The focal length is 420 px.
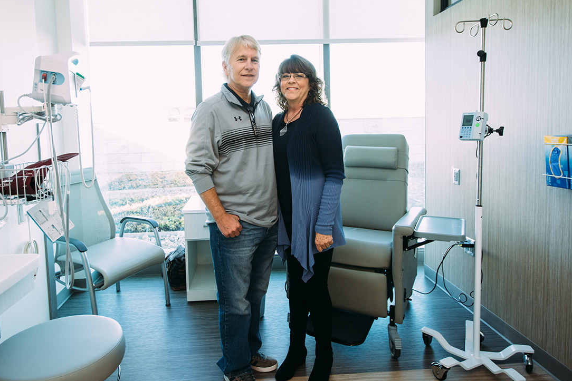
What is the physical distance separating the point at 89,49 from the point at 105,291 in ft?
6.20

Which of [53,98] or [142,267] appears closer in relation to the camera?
[53,98]

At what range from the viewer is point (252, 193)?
179 cm

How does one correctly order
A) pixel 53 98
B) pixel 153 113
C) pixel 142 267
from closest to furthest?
1. pixel 53 98
2. pixel 142 267
3. pixel 153 113

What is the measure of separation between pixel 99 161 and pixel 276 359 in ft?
7.20

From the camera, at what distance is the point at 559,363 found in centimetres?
194

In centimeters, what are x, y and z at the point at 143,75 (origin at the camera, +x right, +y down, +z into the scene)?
(-114, -92, 333)

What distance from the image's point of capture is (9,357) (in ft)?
4.19

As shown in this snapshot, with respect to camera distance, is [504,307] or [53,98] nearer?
[53,98]

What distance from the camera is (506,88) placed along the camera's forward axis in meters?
2.26

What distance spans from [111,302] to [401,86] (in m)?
2.80

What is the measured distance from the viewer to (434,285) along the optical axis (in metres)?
3.08

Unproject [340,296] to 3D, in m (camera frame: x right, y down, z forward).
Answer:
(0.30, 0.59, 2.32)

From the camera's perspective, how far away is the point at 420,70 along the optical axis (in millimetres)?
3497

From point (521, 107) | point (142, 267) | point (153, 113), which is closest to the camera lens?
point (521, 107)

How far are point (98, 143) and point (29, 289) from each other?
2.37 metres

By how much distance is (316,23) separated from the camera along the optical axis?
3.37m

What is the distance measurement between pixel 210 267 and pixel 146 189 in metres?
0.86

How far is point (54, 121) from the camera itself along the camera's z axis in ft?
5.39

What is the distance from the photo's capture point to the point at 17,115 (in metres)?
1.73

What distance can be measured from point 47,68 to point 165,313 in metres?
1.72

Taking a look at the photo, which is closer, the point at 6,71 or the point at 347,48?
the point at 6,71

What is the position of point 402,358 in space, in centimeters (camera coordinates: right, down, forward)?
(60, 86, 217)
